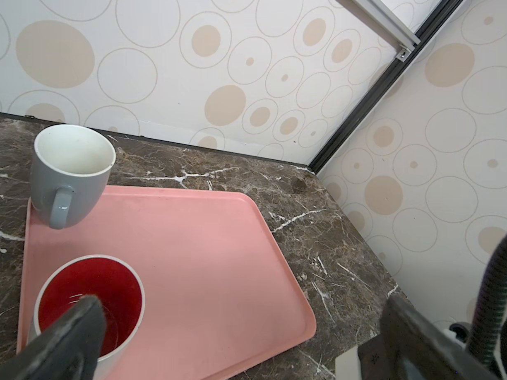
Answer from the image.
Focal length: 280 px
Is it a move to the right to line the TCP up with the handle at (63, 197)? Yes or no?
No.
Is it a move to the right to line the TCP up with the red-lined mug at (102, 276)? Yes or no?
No.
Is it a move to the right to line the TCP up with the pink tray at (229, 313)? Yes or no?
No.
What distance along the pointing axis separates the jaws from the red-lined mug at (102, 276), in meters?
0.133 meters.
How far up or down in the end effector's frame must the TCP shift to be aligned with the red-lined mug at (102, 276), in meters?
0.134 meters down.
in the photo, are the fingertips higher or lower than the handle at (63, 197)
Lower.
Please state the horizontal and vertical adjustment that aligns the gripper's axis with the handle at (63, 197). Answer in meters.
0.174 meters left, 0.072 meters down.
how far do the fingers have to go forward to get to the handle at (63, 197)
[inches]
6.7 inches.
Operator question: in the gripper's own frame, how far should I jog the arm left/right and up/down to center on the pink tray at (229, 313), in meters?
0.013 meters left, 0.265 meters down.
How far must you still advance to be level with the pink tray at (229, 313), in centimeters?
18.9 centimeters.
